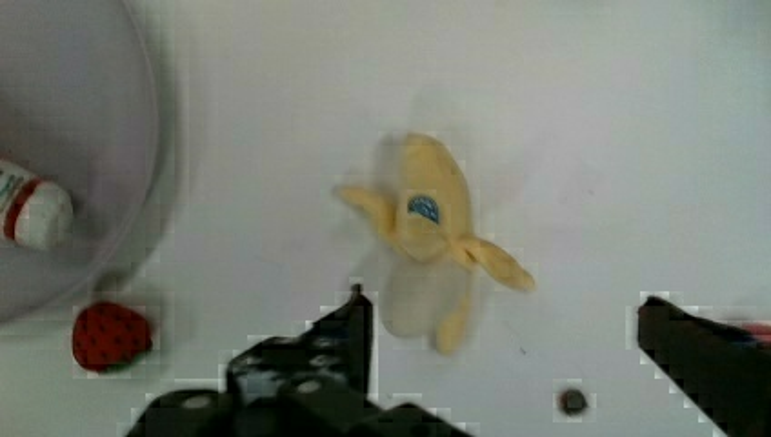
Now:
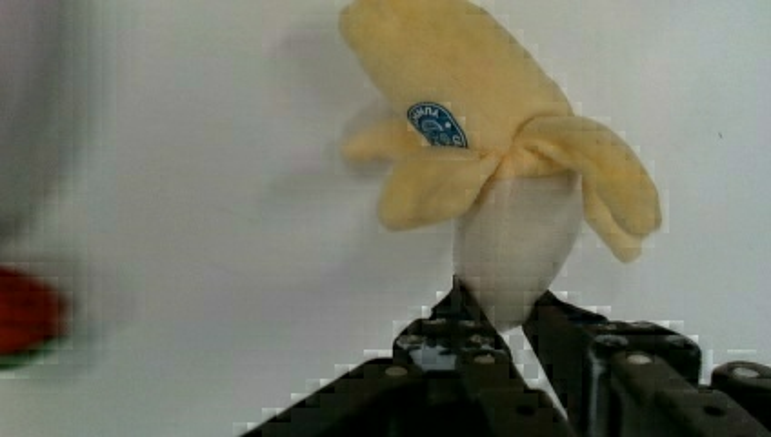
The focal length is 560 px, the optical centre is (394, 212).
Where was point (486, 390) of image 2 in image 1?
on the gripper
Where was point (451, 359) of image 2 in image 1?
on the gripper
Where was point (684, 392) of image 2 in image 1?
on the gripper
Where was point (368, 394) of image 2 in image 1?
on the gripper
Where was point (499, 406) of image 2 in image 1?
on the gripper
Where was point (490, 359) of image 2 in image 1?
on the gripper
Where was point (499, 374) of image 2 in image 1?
on the gripper
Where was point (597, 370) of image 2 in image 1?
on the gripper
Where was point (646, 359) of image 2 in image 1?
on the gripper
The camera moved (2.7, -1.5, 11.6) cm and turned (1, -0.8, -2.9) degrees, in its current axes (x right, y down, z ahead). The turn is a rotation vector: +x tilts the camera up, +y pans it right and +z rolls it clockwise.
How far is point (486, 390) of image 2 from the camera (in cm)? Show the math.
Same point in image 1: it moves with the camera, so can't triangulate
Depth by eye ≈ 9.5 cm
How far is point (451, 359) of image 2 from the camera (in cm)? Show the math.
Same point in image 1: it moves with the camera, so can't triangulate
Depth by eye ≈ 11.4 cm
